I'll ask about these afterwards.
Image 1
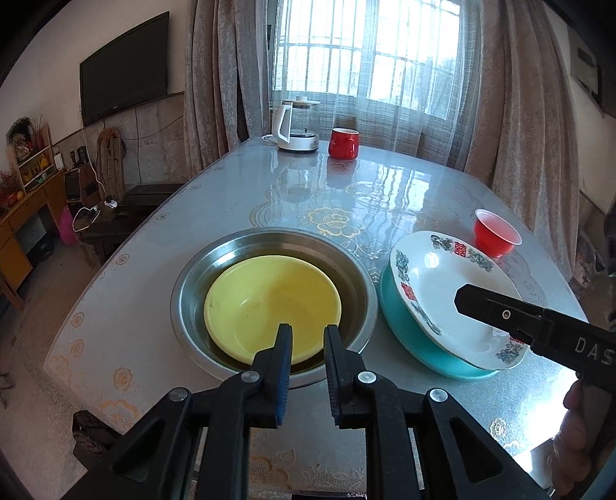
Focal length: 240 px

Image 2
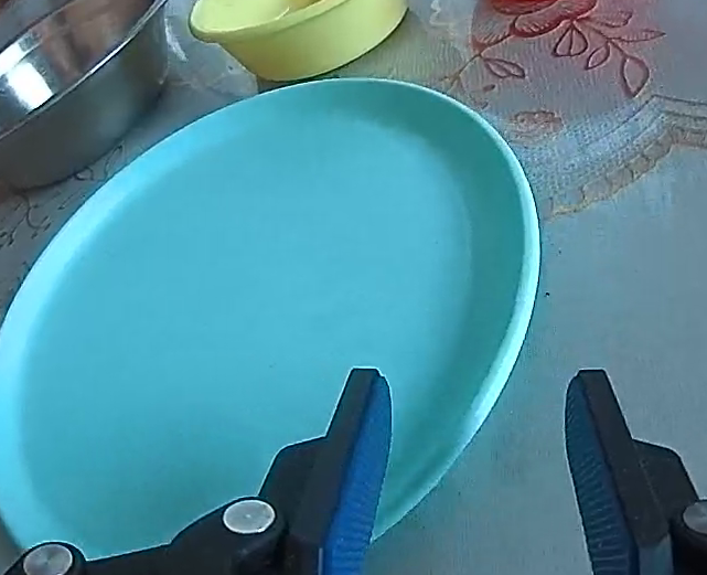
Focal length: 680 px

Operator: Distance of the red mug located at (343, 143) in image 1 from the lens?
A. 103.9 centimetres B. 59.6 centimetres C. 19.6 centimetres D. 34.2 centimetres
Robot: B
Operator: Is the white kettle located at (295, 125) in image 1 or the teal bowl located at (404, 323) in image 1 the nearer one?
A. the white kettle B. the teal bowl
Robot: B
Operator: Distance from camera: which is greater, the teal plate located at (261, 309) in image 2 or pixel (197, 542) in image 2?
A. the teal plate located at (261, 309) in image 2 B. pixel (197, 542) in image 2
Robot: A
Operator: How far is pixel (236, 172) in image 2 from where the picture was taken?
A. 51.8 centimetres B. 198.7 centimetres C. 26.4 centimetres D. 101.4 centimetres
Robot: C
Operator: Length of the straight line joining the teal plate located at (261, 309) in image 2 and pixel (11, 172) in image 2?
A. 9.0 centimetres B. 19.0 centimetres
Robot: B
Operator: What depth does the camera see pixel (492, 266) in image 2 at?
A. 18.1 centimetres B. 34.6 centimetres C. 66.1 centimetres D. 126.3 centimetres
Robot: A
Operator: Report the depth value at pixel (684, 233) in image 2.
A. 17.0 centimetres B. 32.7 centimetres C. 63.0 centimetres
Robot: A
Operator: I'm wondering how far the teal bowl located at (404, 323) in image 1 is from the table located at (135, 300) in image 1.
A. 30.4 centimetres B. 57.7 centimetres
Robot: A
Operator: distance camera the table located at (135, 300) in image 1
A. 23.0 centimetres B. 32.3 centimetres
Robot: A
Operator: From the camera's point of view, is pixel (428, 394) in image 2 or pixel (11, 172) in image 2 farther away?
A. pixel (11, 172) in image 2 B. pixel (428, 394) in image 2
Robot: A
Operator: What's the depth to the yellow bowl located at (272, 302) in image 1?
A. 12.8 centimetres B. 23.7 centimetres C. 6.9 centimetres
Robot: B
